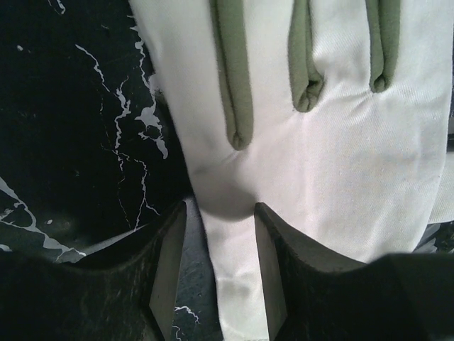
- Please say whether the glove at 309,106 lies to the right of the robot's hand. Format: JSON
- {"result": true}
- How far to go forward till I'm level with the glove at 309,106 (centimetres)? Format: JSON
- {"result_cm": 4.5}
